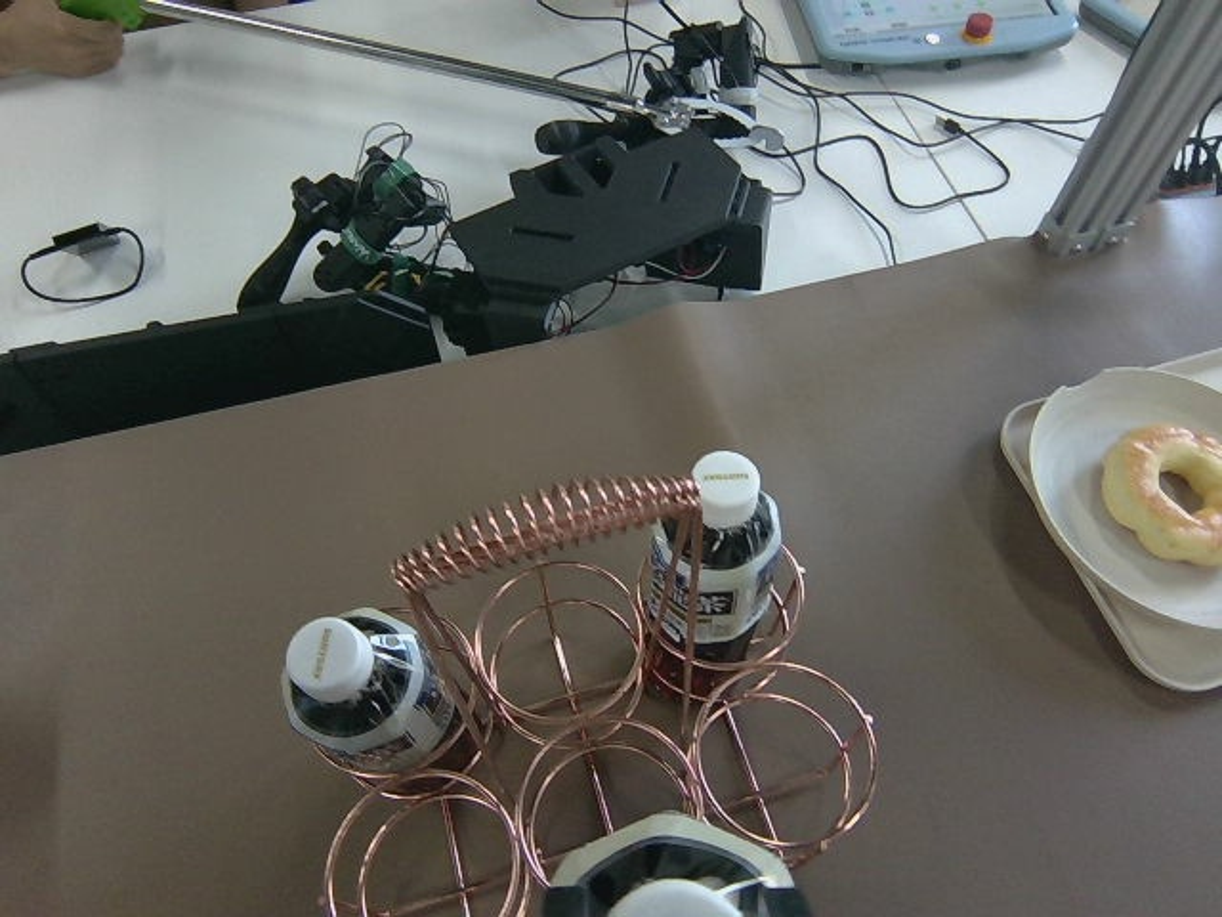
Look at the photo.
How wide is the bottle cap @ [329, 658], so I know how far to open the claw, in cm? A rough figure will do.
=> 3 cm
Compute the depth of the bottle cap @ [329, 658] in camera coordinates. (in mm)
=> 340 mm
